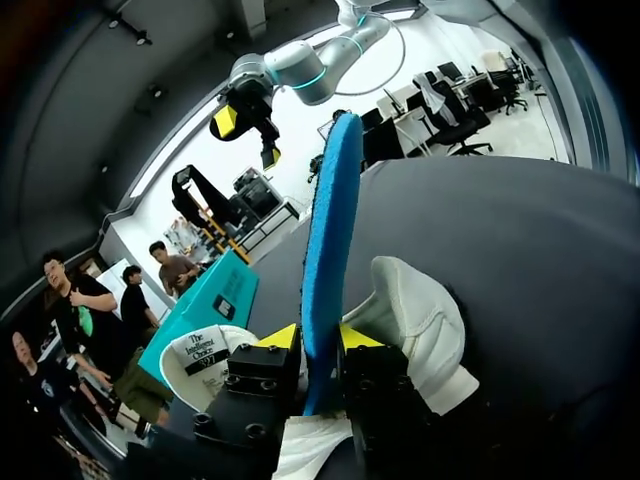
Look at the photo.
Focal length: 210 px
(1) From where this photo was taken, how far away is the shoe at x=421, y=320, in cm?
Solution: 8.7 centimetres.
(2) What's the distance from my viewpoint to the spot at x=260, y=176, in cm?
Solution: That's 247.5 centimetres.
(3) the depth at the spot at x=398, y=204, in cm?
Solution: Looks like 43.3 centimetres.
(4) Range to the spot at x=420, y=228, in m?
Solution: About 0.314 metres from the camera.
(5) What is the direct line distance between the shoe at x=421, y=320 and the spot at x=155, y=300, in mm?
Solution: 3535 millimetres
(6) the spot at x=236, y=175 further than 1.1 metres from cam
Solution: Yep
